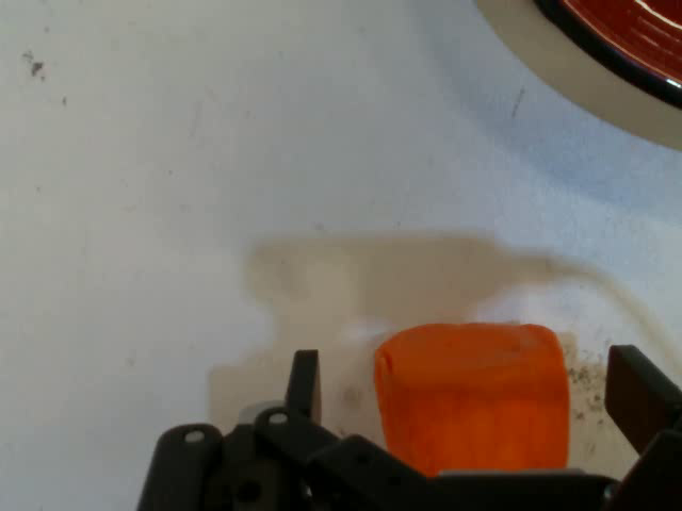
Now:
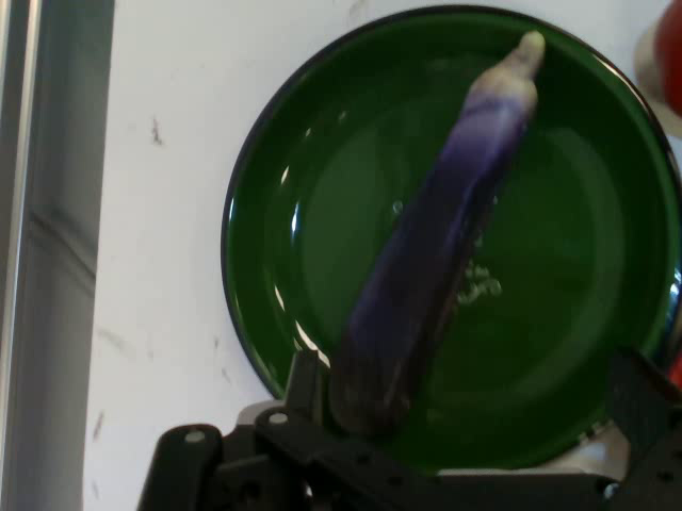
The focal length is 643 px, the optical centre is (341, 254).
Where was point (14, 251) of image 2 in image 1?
out of view
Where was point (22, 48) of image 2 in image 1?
out of view
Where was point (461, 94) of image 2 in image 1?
out of view
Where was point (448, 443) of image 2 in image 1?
out of view
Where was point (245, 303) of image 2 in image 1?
out of view
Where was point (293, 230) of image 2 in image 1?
out of view
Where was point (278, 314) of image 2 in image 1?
out of view
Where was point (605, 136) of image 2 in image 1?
out of view
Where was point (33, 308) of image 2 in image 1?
out of view
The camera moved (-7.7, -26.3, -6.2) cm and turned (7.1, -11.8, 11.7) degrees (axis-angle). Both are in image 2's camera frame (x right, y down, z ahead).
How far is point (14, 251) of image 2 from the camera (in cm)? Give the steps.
Match in image 1: out of view, so can't triangulate
Depth ≈ 55.2 cm
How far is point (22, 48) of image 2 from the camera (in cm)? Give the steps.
Match in image 1: out of view, so can't triangulate
Depth ≈ 51.6 cm
